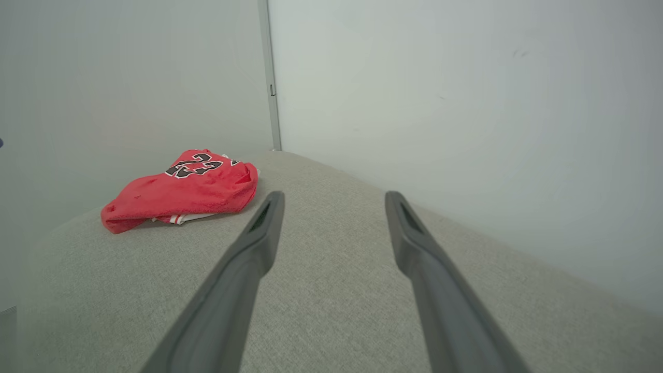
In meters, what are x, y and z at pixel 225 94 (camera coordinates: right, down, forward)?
(-0.304, -0.259, 0.735)

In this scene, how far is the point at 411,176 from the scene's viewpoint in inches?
23.90

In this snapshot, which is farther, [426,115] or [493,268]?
[426,115]

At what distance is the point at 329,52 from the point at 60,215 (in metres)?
0.750

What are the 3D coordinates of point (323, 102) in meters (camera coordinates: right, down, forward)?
(-0.018, -0.231, 0.725)

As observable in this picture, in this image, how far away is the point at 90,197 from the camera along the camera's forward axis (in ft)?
1.918

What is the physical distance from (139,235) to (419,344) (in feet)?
1.252

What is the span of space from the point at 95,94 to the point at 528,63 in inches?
33.01

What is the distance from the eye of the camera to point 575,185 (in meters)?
0.400

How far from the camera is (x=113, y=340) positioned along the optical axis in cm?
23.5

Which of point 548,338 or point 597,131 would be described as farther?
point 597,131

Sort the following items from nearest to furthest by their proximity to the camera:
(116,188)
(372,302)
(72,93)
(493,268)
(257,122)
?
1. (372,302)
2. (493,268)
3. (72,93)
4. (116,188)
5. (257,122)

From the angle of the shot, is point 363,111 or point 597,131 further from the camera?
point 363,111

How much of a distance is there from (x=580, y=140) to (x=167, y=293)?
61.2 centimetres

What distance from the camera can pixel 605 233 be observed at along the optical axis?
15.41 inches

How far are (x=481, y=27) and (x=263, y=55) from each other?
1.960 ft

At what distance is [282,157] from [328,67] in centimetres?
27.4

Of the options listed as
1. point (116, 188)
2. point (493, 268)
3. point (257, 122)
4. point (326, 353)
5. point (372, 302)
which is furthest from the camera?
point (257, 122)

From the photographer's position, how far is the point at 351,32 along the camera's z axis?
0.590m

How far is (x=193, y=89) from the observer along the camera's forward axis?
0.669 meters

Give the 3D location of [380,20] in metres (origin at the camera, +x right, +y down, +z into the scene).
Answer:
(0.108, -0.348, 0.534)

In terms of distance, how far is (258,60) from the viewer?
76.9 cm

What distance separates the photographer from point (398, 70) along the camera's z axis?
0.546 meters
